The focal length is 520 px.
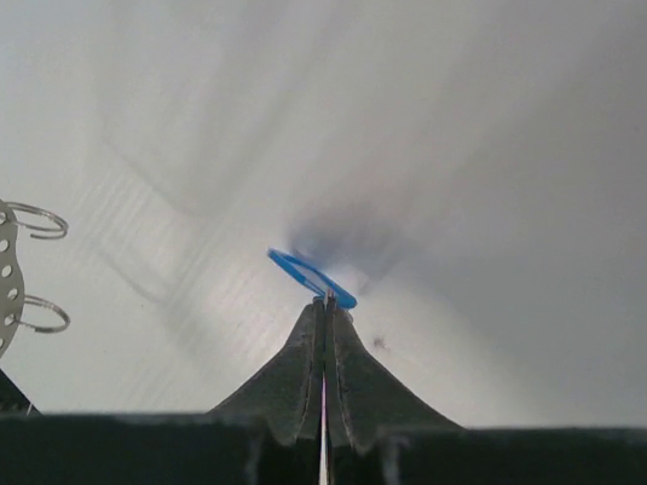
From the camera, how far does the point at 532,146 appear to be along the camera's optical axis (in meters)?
0.174

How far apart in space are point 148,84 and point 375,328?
0.137 metres

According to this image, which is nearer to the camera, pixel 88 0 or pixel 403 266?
pixel 403 266

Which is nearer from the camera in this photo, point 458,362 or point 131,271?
point 458,362

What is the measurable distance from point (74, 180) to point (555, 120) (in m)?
0.199

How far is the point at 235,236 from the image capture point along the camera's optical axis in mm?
211

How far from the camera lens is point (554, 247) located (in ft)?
0.568

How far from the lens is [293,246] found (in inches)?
7.99

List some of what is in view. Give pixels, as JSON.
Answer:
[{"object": "keyring", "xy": [342, 298]}]

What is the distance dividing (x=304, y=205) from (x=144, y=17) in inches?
4.14

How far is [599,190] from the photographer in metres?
0.168

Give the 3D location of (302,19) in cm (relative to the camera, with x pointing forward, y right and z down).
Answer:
(19.7, -0.8, -8.3)

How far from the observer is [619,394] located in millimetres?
169

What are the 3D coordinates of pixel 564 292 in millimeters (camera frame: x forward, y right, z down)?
(173, 81, 17)

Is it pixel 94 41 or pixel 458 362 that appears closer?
pixel 458 362

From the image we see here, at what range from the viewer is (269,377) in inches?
3.58

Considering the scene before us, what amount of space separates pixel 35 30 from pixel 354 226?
0.567ft

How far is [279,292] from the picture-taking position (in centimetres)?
20.6
